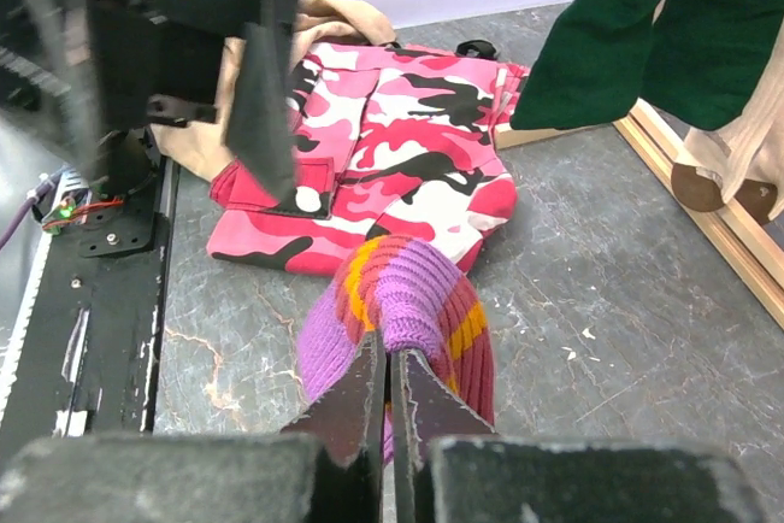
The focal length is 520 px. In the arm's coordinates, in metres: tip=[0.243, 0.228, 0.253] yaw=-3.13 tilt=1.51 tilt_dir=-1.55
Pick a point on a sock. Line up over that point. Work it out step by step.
Sock: at (581, 90)
Spot straight below the gripper: (390, 340)
Gap right in the picture: about 0.115 m
Gap up in the picture: about 0.218 m
Picture right, in the arm's axes = (cos(yaw), sin(yaw)) = (cos(-3.13), sin(-3.13)) = (-1.000, -0.012)
Picture up, in the arm's axes = (-sin(yaw), cos(yaw)) = (0.012, -1.000)
Move = gap right * picture right + gap up * picture up = 0.115 * (-1.000, -0.012) + 0.218 * (0.012, -1.000) = (-0.112, -0.219) m
New position = tip + move = (0.243, 0.228) + (-0.112, -0.219) = (0.131, 0.009) m
Length of the move = sqrt((-0.112)^2 + (-0.219)^2) = 0.246 m
Already lined up (within 0.02 m)? 0.246 >= 0.02, so no
